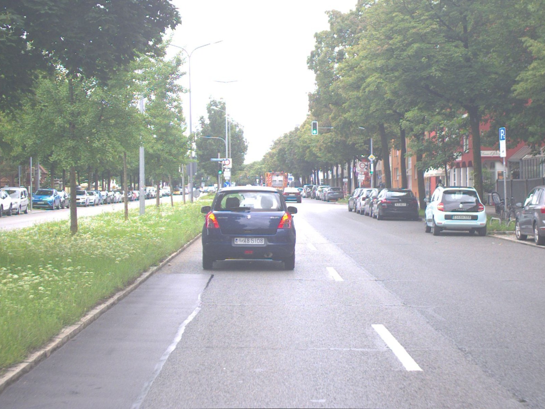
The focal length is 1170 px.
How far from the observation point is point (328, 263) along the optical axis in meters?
22.5

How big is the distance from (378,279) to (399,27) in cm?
2554

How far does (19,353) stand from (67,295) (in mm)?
3714

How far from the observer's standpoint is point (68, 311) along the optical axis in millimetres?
11667

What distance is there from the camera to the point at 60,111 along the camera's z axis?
25.7 meters

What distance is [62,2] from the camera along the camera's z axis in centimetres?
1489

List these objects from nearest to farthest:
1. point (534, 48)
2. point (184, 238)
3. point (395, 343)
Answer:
point (395, 343), point (184, 238), point (534, 48)

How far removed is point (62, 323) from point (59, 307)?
30.7 inches

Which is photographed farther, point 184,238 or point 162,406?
point 184,238

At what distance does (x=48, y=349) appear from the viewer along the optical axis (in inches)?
396

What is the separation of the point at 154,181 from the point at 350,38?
3298 cm

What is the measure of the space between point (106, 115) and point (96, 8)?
8090mm

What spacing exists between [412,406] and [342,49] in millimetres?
65304

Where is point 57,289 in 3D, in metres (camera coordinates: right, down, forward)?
(-2.40, 0.94, 13.04)

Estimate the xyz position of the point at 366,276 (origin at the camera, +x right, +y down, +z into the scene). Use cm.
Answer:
(155, 119, 1932)

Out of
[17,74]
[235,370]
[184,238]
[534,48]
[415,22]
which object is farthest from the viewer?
[534,48]

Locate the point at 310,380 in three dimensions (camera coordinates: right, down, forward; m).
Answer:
(0.29, 1.35, 8.97)

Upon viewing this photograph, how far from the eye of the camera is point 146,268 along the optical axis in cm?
1775

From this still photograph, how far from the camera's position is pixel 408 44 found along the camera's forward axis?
41906 mm

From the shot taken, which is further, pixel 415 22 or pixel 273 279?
pixel 415 22

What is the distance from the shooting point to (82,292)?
13.1 meters

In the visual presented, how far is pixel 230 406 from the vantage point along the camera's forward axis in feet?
25.9

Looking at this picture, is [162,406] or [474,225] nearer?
[162,406]
